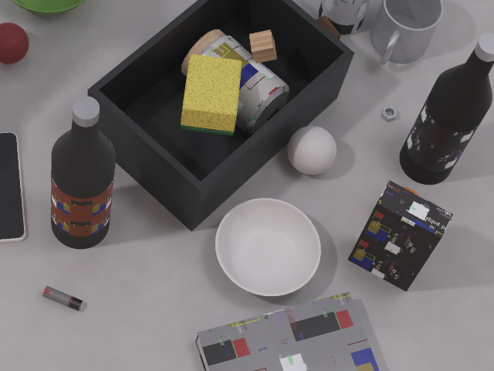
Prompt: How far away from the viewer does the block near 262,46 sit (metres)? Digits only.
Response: 1.71

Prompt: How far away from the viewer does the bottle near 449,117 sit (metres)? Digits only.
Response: 1.63

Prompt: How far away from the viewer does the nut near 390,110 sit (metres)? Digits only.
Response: 1.82

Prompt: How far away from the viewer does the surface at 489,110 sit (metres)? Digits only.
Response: 1.85

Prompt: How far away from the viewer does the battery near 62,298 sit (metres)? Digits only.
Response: 1.62

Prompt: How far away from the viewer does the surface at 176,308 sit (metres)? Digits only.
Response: 1.65

